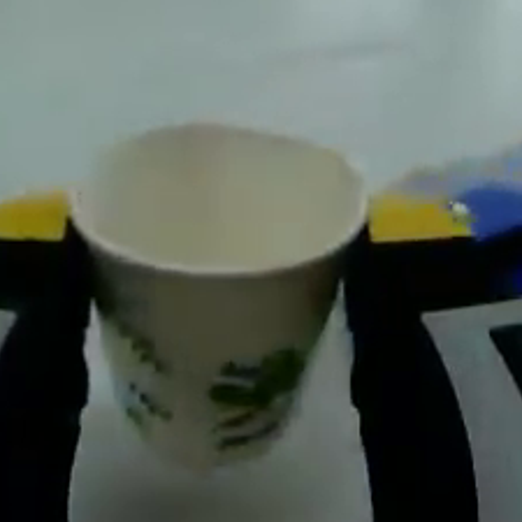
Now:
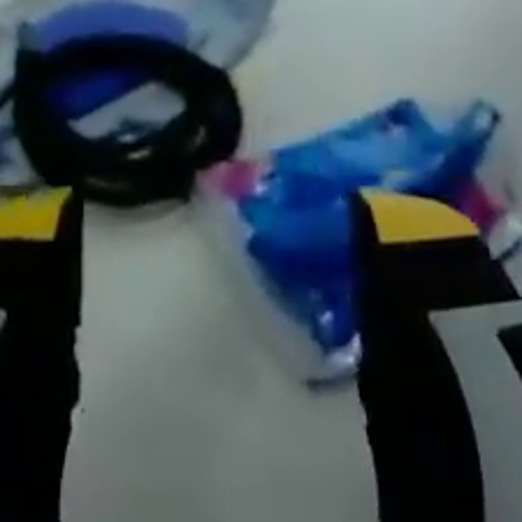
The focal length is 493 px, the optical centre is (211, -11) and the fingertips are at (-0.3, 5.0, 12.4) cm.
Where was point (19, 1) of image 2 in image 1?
[416, 177]
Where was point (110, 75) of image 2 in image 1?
out of view
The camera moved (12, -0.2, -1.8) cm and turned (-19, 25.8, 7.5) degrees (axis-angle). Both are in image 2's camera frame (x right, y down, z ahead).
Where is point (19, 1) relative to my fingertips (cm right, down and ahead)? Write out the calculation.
Same point in image 1: (416, 177)
Lens distortion: too large to triangulate
Depth by eye ≈ 29.7 cm
Right of the camera ≈ -12.2 cm
Down from the camera ≈ 0.7 cm
From the fingertips = (right, down, depth) - fingertips = (-12.2, 0.7, 29.7) - (-0.3, 5.0, 12.4) = (-11.9, -4.3, 17.3) cm
Between the fingers? no
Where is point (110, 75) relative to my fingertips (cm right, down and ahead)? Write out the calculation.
Same point in image 1: out of view, so can't triangulate
Depth by eye ≈ 25.7 cm
Right of the camera ≈ -5.4 cm
Down from the camera ≈ 4.6 cm
From the fingertips = (right, down, depth) - fingertips = (-5.4, 4.6, 25.7) - (-0.3, 5.0, 12.4) = (-5.1, -0.4, 13.3) cm
Between the fingers? no
